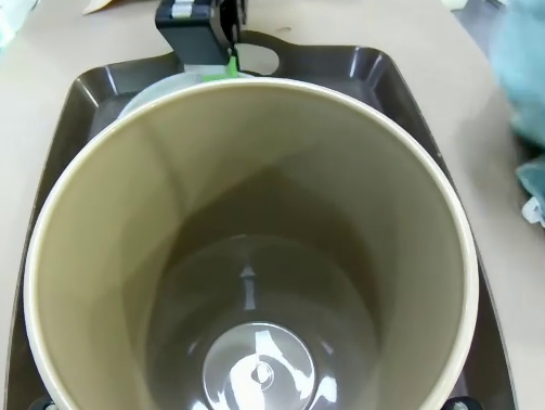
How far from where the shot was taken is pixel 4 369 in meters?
0.198

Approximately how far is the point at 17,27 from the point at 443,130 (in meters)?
0.814

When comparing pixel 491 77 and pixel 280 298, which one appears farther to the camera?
pixel 491 77

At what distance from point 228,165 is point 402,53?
1.057ft

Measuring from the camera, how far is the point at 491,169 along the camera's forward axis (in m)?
0.293

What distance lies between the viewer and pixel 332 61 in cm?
34.0

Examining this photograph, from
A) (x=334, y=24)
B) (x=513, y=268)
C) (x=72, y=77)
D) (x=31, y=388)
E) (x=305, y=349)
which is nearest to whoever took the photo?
(x=305, y=349)

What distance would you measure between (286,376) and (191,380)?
0.131 ft

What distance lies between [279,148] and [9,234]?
0.244 meters

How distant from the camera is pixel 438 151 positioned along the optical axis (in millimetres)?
265

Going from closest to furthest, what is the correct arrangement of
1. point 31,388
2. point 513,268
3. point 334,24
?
point 31,388, point 513,268, point 334,24

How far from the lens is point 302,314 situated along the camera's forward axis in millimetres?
161

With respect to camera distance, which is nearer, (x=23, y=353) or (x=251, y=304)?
(x=251, y=304)

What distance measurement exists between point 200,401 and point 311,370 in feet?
0.158

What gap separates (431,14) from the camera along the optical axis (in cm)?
43.2

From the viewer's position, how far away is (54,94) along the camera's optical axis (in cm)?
34.2

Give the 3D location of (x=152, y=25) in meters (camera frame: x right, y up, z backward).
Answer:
(-0.134, 0.207, -0.404)

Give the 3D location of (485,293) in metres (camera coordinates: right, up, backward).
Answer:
(0.129, -0.051, -0.208)

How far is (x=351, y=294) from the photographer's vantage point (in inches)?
5.95

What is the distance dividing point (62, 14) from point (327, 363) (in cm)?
53.5

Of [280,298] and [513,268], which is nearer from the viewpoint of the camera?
[280,298]

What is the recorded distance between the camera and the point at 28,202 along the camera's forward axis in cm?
27.0

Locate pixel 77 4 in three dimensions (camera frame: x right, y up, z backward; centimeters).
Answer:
(-26.7, 28.6, -45.5)
